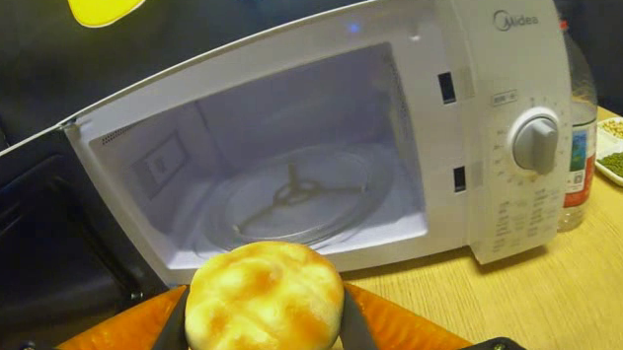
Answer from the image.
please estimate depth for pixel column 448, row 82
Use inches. approximately 7.1 in
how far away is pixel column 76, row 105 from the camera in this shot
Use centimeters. approximately 59.3 cm
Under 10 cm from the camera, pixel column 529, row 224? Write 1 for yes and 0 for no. 0
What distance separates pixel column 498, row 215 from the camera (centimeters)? approximately 21.2 cm
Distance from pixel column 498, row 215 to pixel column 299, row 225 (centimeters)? approximately 18.3 cm
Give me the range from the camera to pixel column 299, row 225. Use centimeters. approximately 31.3 cm
